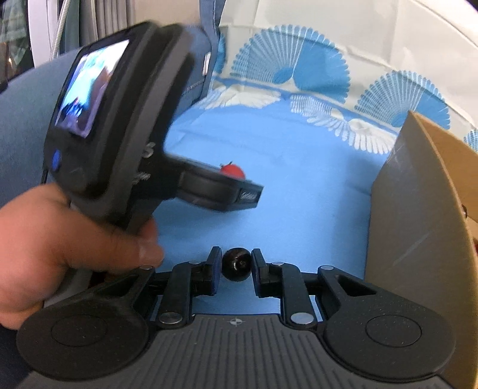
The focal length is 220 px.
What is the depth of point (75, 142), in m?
0.071
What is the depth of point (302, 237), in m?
0.237
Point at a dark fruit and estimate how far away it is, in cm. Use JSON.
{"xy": [236, 265], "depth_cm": 12.4}
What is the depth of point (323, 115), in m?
0.429
